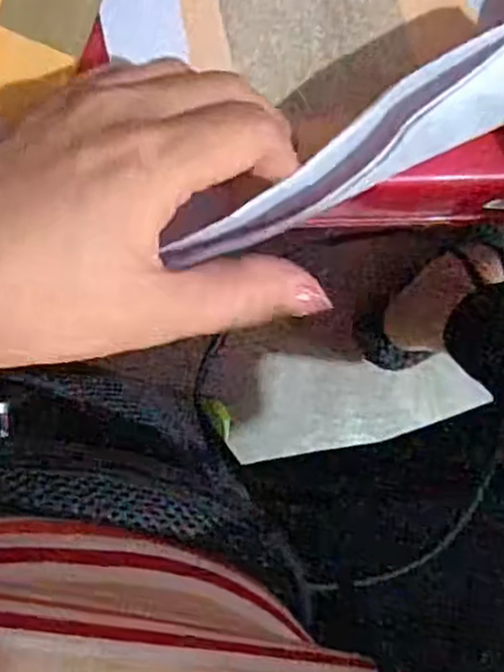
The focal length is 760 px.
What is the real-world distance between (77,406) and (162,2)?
220 mm

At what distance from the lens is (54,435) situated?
1.341 ft

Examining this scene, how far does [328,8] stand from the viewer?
301mm

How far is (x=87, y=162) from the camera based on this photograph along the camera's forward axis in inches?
7.80

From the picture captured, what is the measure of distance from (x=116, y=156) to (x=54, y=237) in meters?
0.028

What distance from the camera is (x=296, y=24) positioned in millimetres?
299

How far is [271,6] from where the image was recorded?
297 millimetres

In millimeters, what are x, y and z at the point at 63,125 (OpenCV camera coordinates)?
(-53, -60, 206)

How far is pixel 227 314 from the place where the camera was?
228 mm

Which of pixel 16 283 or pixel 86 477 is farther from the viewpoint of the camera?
pixel 86 477

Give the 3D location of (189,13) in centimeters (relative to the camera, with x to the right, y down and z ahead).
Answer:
(-2.5, -12.7, 29.0)

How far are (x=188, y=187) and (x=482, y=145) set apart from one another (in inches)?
6.17

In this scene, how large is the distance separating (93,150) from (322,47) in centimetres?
13.9

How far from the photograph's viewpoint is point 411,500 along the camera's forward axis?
1.414 feet

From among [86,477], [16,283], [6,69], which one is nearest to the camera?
[16,283]

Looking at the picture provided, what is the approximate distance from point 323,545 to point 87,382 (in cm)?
15.8

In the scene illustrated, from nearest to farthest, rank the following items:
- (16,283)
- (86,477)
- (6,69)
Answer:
(16,283), (6,69), (86,477)

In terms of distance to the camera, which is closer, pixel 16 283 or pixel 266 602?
pixel 16 283

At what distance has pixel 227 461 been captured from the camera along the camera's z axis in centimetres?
43.7

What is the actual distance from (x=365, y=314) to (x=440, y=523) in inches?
14.91

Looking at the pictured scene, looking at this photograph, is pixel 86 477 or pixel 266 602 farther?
pixel 86 477

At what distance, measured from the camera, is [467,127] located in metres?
0.282

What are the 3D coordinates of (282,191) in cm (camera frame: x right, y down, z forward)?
(0.9, -4.8, 25.1)
